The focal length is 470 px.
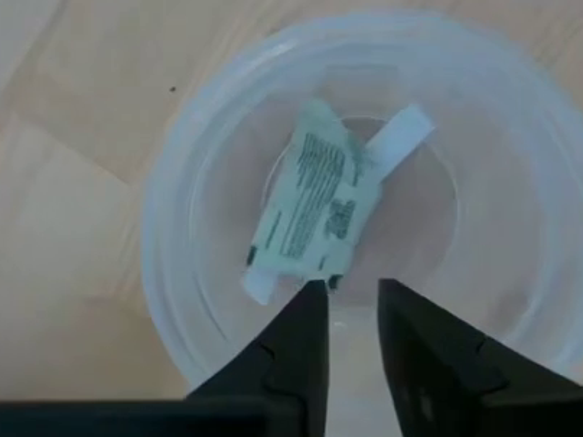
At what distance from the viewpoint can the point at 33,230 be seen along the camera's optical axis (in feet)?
0.521

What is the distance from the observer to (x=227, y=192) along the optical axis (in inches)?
5.88

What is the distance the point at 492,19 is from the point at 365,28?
3.7 centimetres

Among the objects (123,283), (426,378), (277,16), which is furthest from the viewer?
(123,283)

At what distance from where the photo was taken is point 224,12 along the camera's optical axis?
0.140 meters

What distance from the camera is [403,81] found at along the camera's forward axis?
140 mm

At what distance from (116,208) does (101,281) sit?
27mm

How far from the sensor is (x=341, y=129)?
5.30 inches

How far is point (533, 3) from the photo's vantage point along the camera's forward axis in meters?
0.132

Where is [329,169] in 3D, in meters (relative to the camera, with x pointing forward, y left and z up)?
(0.126, -0.010, 0.013)

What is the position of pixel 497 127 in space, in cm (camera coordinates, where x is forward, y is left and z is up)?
(14.0, -6.3, 2.8)

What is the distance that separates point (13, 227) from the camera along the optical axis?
159 mm

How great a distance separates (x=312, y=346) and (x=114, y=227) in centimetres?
10.5

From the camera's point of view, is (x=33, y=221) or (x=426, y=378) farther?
(x=33, y=221)

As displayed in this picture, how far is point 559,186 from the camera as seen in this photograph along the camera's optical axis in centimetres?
14.2

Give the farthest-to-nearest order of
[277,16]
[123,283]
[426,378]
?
1. [123,283]
2. [277,16]
3. [426,378]

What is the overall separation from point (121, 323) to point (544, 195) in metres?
0.146

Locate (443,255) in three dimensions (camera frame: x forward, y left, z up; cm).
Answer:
(14.9, -4.9, -1.2)

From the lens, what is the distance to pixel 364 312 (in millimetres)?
155

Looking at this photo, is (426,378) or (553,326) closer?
(426,378)

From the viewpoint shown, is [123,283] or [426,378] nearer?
[426,378]

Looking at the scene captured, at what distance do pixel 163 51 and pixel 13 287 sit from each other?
97 mm

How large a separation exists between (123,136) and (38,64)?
0.112 ft
